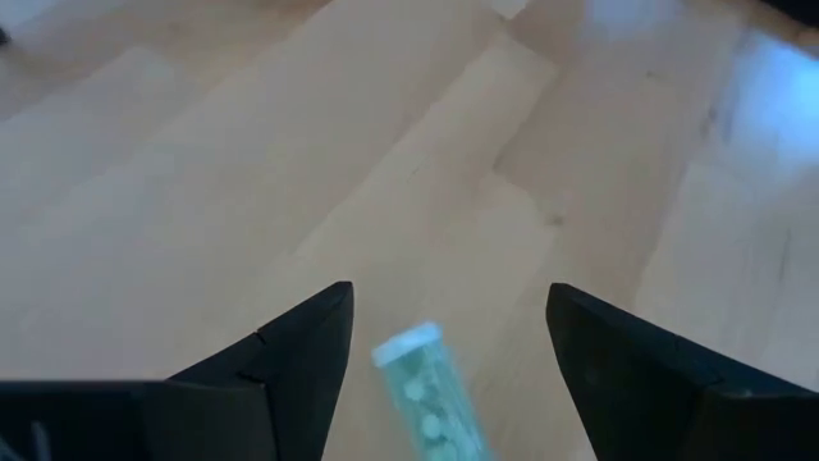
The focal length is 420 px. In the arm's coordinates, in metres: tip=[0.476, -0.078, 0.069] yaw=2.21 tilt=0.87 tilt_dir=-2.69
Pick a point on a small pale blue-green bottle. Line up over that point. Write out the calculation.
Small pale blue-green bottle: at (413, 360)
Where the gripper would land: (405, 358)
Offset right in the image ≈ 0.004 m
Offset up in the image ≈ -0.001 m
Image right, in the arm's axes = (cos(yaw), sin(yaw)) = (cos(2.21), sin(2.21)) = (-0.597, 0.803)
Image up, in the arm's axes = (-sin(yaw), cos(yaw)) = (-0.803, -0.597)
Move = offset right × image right + offset up × image up = 0.004 × (-0.597, 0.803) + (-0.001) × (-0.803, -0.597) = (-0.002, 0.004) m
Target = tip + move = (0.476, -0.078) + (-0.002, 0.004) = (0.474, -0.074) m
Distance to move = √((-0.002)² + 0.004²) = 0.004 m
Already lined up (within 0.02 m)? 0.004 < 0.02, so yes
